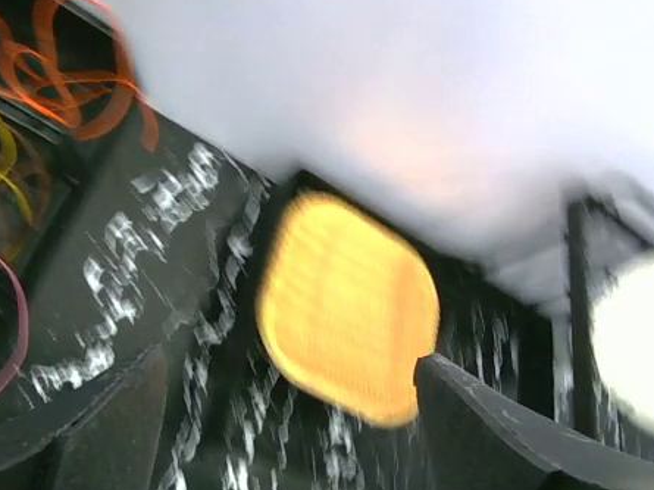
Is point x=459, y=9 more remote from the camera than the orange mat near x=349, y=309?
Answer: no
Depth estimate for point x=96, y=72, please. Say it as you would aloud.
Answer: fifty-two centimetres
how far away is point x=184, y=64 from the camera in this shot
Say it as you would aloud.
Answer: fifty-two centimetres
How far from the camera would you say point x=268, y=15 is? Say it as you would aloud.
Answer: forty-seven centimetres
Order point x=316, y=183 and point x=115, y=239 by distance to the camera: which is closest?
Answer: point x=115, y=239
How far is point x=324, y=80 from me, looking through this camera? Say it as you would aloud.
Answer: fifty-one centimetres
